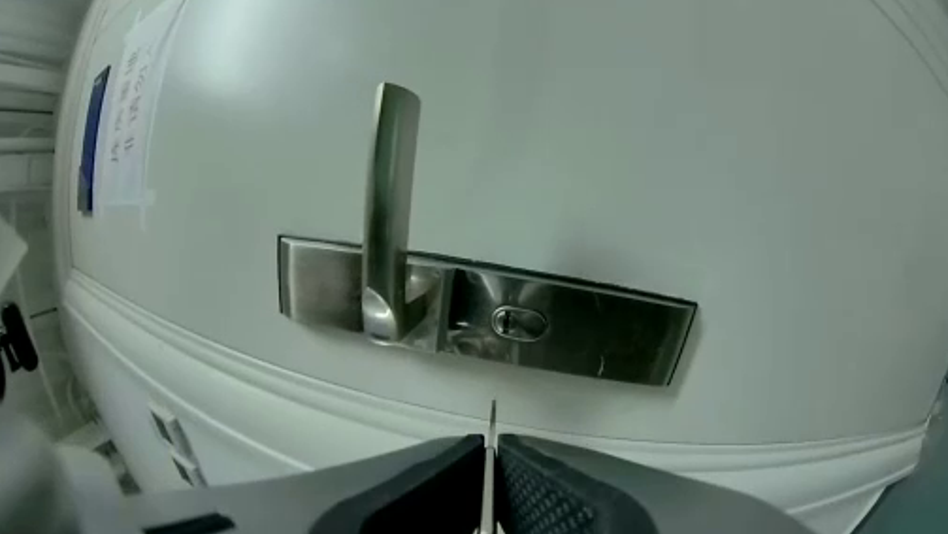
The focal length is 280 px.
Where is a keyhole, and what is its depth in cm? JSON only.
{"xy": [519, 323], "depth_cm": 18.8}
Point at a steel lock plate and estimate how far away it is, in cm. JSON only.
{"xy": [619, 333], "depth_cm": 18.3}
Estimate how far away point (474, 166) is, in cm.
17.4
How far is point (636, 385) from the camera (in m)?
0.203
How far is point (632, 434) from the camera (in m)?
0.216
